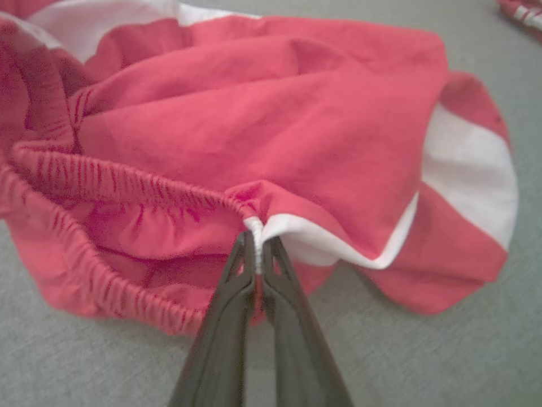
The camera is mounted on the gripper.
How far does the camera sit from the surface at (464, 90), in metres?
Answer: 0.115 metres.
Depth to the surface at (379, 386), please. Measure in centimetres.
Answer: 12.5 centimetres.
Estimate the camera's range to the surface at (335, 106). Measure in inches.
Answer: 4.4 inches.
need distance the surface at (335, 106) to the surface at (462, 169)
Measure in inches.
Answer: 2.3 inches.
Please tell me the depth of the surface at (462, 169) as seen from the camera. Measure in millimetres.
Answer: 116 millimetres.
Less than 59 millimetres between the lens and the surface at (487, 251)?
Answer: Nope.
